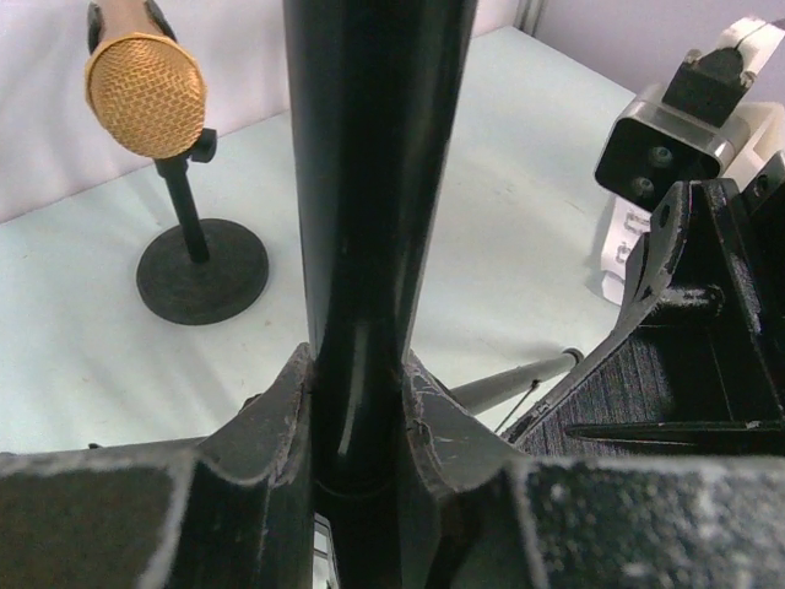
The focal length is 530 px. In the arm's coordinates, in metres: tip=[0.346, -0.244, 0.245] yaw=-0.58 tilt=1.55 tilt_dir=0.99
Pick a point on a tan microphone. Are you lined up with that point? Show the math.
Tan microphone: at (142, 79)
Going straight down, the gripper lands at: (352, 556)
Error right in the picture ~ -0.092 m
Error up in the picture ~ 0.122 m
Picture right, in the arm's axes = (cos(yaw), sin(yaw)) = (cos(-0.58), sin(-0.58)) = (0.836, -0.548)
Picture up, in the arm's axes = (-sin(yaw), cos(yaw)) = (0.548, 0.836)
Move = error right * picture right + error up * picture up = -0.092 * (0.836, -0.548) + 0.122 * (0.548, 0.836) = (-0.010, 0.152) m
Target = tip + move = (0.346, -0.244) + (-0.010, 0.152) = (0.336, -0.092) m
Length of the move = sqrt((-0.010)**2 + 0.152**2) = 0.152 m
Lined up (within 0.02 m)? 0.152 >= 0.02, so no
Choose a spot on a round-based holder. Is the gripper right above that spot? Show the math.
Round-based holder: at (198, 293)
Going straight down, the gripper lands at: (352, 556)
Error right in the picture ~ -0.132 m
Error up in the picture ~ 0.197 m
Picture right, in the arm's axes = (cos(yaw), sin(yaw)) = (cos(-0.58), sin(-0.58)) = (0.836, -0.548)
Picture up, in the arm's axes = (-sin(yaw), cos(yaw)) = (0.548, 0.836)
Move = error right * picture right + error up * picture up = -0.132 * (0.836, -0.548) + 0.197 * (0.548, 0.836) = (-0.002, 0.237) m
Target = tip + move = (0.346, -0.244) + (-0.002, 0.237) = (0.344, -0.007) m
Length of the move = sqrt((-0.002)**2 + 0.237**2) = 0.237 m
Lined up (within 0.02 m)? 0.237 >= 0.02, so no
